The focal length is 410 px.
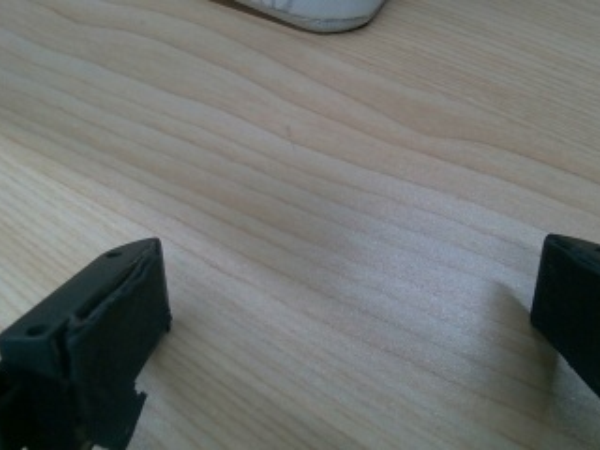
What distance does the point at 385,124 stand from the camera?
0.415ft

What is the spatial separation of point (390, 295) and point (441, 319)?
1.4 centimetres

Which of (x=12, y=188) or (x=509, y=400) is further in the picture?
(x=12, y=188)

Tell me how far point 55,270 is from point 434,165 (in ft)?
0.354

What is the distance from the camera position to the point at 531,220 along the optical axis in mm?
110

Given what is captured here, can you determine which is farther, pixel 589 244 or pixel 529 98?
pixel 529 98

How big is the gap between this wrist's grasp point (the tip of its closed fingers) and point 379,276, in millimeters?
12

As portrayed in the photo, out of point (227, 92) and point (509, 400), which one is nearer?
point (509, 400)

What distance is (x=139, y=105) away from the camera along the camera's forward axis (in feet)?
0.436

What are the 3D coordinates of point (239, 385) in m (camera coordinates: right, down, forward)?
(-0.014, 0.037, 0.094)

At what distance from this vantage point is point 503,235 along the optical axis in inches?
4.27

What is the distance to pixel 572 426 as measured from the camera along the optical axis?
0.087 meters

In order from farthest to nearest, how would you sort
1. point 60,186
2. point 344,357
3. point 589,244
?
1. point 60,186
2. point 344,357
3. point 589,244

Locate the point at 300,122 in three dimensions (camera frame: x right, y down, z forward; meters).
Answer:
(0.000, -0.032, 0.128)

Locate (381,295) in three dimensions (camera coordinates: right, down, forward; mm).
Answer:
(21, 18, 102)

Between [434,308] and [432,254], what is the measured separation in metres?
0.015

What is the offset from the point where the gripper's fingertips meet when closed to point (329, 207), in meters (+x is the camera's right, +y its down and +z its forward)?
(-0.005, -0.011, 0.002)

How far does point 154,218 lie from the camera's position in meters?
0.114

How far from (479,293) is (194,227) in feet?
0.252

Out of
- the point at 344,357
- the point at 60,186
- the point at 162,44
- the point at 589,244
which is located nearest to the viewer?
the point at 589,244

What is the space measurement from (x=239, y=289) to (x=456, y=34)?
0.388ft

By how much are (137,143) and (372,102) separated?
74mm

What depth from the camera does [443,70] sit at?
136 mm

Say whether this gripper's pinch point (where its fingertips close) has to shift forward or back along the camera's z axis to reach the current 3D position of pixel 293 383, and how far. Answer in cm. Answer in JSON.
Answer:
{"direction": "back", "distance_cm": 1.8}

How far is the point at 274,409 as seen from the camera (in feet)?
0.301

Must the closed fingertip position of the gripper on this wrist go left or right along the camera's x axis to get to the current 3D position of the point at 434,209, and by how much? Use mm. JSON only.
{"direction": "right", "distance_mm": 24}

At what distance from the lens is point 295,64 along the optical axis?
139 millimetres
